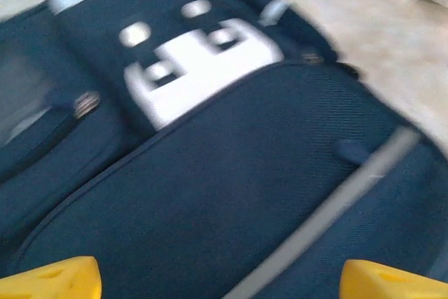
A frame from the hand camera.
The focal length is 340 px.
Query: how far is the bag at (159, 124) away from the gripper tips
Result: 14.2 cm.
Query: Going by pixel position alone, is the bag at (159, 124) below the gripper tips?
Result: No.
